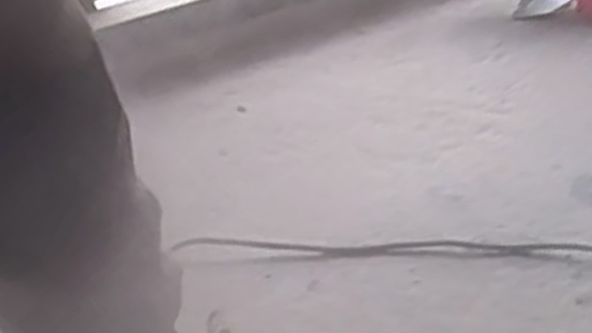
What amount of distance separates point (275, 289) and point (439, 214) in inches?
6.93

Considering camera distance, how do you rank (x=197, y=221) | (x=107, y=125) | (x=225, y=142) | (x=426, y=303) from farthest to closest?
(x=225, y=142) → (x=197, y=221) → (x=426, y=303) → (x=107, y=125)

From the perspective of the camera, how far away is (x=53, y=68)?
481 millimetres

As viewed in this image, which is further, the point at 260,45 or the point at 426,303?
the point at 260,45

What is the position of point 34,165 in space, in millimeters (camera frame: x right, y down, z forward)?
(-128, 0, 490)

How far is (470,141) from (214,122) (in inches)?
12.08

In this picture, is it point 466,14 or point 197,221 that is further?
point 466,14

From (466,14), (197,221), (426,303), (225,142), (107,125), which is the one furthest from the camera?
(466,14)

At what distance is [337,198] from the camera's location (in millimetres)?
974

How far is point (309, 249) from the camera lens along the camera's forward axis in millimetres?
905

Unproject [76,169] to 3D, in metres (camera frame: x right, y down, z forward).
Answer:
(-0.110, 0.002, 0.497)

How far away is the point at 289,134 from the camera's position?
1.082 m

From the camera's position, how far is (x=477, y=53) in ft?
3.759

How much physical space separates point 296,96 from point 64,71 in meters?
0.669

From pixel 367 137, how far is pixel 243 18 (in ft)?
1.003

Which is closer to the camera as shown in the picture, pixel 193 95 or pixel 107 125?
pixel 107 125

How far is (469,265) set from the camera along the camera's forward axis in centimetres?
85.0

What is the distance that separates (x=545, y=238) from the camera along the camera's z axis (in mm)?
869

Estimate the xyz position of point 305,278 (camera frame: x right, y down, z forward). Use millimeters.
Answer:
(9, 102, 877)

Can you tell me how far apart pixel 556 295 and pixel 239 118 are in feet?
1.520

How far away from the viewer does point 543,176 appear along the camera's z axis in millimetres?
947

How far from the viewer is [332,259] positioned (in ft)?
2.913

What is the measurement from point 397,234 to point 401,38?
0.390 metres
